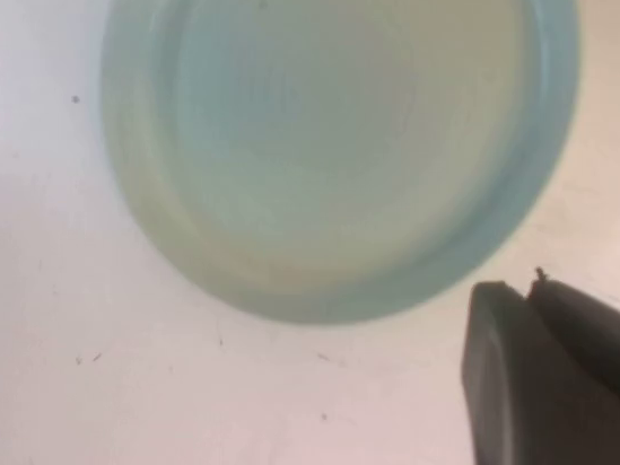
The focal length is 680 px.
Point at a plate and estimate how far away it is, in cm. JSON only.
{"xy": [339, 115], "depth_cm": 27.6}
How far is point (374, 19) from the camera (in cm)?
27.0
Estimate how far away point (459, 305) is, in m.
0.260
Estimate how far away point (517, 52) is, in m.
0.247
